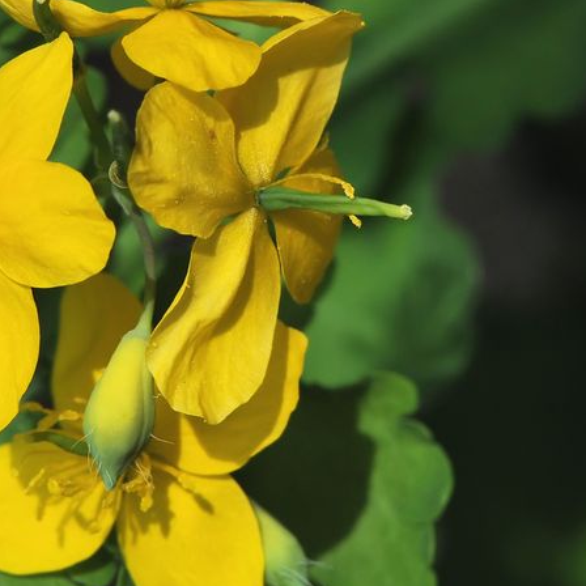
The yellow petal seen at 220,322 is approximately 0.006 meters in width.
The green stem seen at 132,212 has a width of 0.001 meters.
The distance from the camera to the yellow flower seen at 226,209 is 0.122 meters.
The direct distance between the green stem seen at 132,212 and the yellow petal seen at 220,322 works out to 0.009 meters.
